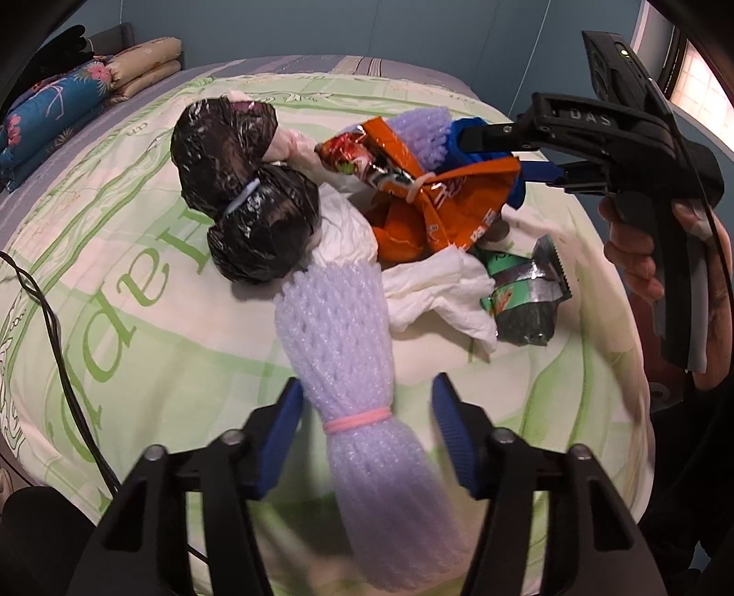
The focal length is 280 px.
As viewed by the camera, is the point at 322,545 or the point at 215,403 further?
the point at 215,403

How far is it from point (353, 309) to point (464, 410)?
61 millimetres

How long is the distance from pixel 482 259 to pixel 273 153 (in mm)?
168

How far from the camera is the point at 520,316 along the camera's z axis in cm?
15.7

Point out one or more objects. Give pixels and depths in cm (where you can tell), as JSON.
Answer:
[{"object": "black cable", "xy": [51, 330]}, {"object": "purple foam net sleeve", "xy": [353, 362]}, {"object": "green foil packet", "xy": [523, 294], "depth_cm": 15.0}, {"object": "orange snack wrapper", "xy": [441, 206], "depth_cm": 15.7}]

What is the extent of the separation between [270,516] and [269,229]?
0.143 metres

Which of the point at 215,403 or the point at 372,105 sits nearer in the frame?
the point at 215,403

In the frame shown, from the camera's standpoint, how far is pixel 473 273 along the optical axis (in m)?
0.147

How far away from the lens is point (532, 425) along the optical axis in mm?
137

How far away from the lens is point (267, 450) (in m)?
0.075

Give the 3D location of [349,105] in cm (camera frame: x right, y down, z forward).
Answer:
(-3.0, -35.3, 38.7)

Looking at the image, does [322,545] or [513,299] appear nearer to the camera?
[322,545]

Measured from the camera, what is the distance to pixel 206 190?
0.126 meters

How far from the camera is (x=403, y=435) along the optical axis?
3.90 inches

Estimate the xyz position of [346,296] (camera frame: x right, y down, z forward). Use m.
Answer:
(-0.009, -0.007, 0.122)

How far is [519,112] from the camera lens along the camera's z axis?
1.103m

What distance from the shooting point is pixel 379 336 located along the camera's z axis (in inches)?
4.73

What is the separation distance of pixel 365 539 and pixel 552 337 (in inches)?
7.14
